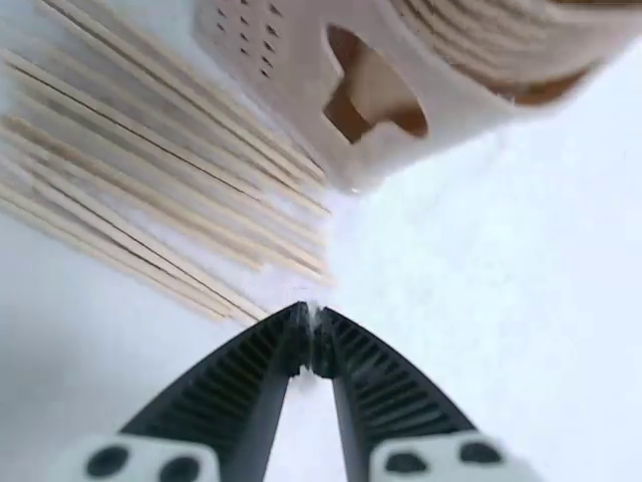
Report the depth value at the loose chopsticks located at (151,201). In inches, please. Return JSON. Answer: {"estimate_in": 9.8}
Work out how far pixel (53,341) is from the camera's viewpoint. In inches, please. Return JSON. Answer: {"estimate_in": 9.3}
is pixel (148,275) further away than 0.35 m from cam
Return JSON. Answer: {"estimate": false}
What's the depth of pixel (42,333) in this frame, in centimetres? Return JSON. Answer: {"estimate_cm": 23.5}
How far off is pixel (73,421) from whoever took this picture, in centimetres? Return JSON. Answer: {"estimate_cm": 23.6}
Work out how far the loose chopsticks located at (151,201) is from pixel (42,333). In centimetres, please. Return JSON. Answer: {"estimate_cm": 8.8}
